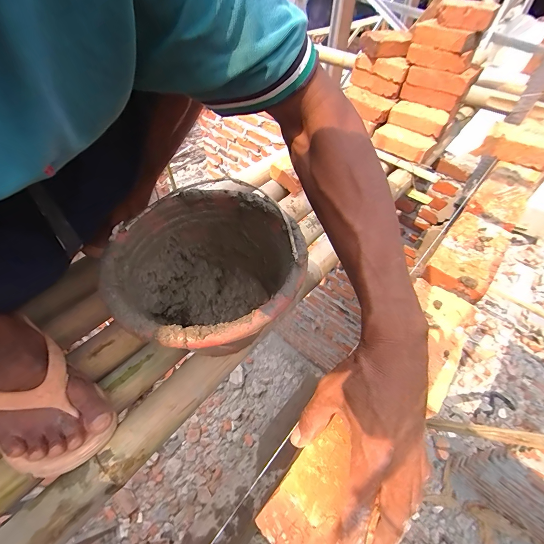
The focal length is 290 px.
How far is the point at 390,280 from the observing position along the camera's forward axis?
249 millimetres

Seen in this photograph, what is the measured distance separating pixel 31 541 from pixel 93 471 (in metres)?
0.07

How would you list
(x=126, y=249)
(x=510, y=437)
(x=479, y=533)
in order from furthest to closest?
(x=479, y=533) > (x=510, y=437) > (x=126, y=249)

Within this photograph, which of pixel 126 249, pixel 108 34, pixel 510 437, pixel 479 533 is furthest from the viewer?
pixel 479 533

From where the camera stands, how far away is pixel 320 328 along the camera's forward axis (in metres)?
2.03

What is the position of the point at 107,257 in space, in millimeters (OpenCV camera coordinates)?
(-201, -18, 350)

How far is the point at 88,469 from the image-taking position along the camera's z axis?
0.34 meters

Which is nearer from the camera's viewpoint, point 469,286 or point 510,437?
point 469,286

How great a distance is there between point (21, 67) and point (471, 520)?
2759mm

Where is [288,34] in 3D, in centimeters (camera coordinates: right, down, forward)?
(1.2, -17.4, 21.0)

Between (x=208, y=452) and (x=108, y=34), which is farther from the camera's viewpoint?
(x=208, y=452)

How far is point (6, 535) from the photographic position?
0.30 meters

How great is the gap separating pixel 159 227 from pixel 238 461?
6.943 feet

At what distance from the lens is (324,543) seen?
224mm

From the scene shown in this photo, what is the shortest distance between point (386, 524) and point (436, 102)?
1013 millimetres

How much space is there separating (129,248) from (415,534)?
96.97 inches

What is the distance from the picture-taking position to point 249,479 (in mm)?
1922

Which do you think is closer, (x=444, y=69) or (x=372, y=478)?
(x=372, y=478)

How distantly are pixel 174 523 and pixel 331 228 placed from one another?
7.588 feet

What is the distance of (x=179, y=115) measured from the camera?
337 mm

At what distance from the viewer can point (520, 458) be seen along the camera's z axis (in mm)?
1482

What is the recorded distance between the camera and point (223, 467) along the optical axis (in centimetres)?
200.2

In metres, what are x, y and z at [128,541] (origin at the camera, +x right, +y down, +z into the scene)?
(-0.878, 1.642, 1.751)
